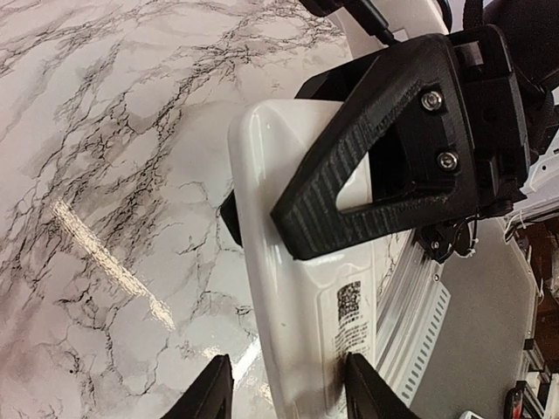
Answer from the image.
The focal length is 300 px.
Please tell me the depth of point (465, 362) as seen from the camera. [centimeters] Roughly 37.1 centimeters
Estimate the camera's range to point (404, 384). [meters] Roughly 0.305 meters
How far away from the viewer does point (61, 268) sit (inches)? Roughly 7.4 inches
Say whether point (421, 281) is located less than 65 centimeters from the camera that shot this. Yes
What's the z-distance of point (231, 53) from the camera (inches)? Roughly 13.1 inches
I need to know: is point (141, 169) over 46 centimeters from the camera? No
